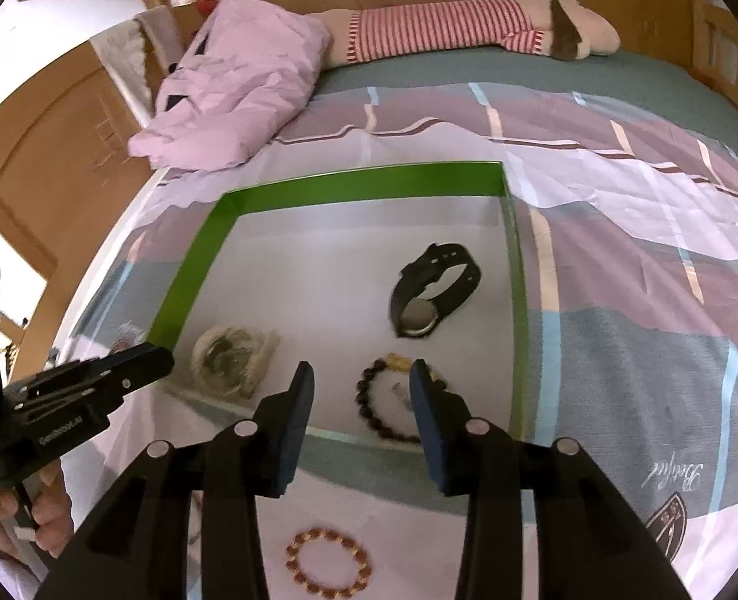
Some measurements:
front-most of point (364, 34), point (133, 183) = point (133, 183)
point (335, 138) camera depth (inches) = 17
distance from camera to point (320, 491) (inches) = 7
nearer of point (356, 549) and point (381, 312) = point (356, 549)
